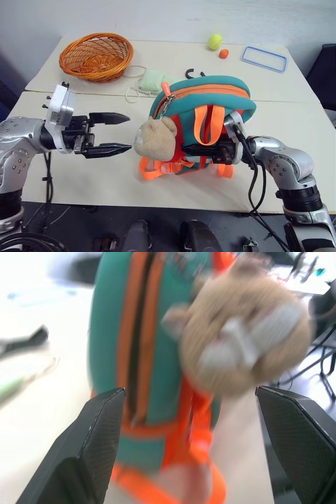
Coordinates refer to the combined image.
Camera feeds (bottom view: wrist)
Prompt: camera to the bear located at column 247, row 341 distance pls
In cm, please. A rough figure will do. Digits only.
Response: 11

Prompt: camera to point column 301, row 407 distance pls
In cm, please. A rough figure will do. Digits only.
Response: 7

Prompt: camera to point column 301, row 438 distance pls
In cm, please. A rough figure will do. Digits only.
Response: 7

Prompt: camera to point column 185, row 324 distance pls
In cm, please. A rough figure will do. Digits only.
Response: 12

